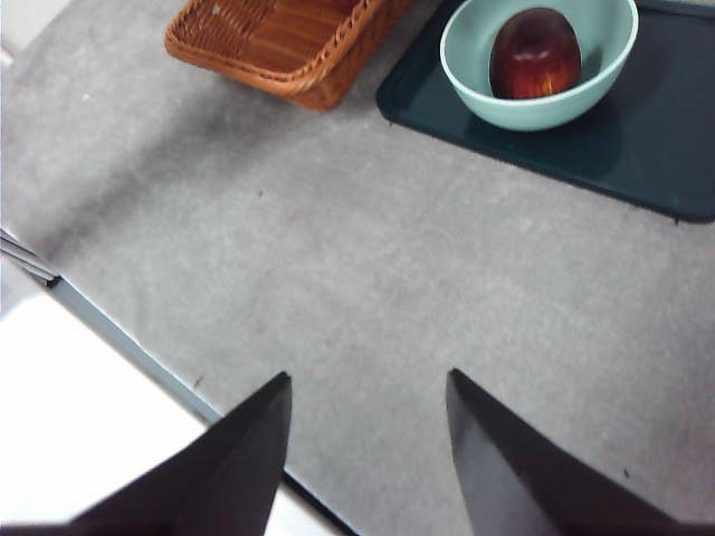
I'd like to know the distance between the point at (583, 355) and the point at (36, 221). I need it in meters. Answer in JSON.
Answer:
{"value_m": 0.506}
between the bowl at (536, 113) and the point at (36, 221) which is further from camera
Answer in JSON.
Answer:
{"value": "point at (36, 221)"}
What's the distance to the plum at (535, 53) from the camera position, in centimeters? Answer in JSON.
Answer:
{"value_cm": 31.4}
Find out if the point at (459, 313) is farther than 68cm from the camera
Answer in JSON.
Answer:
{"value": false}
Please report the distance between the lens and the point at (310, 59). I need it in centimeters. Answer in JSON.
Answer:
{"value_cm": 45.6}
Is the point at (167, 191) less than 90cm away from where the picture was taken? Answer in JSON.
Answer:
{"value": true}
